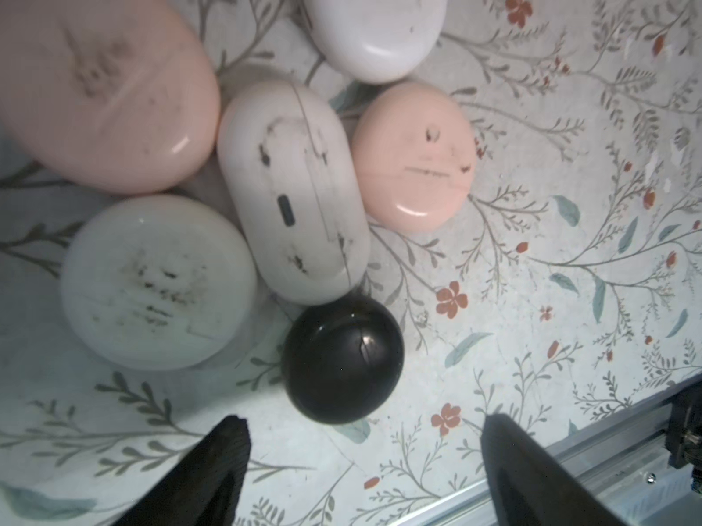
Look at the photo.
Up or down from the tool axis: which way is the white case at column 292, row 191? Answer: up
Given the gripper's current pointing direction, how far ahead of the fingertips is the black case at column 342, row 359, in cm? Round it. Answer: 2 cm
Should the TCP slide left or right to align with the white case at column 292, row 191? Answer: left
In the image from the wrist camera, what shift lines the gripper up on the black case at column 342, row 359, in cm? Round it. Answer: left by 1 cm, up by 1 cm
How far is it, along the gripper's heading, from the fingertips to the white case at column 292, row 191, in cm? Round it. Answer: 2 cm
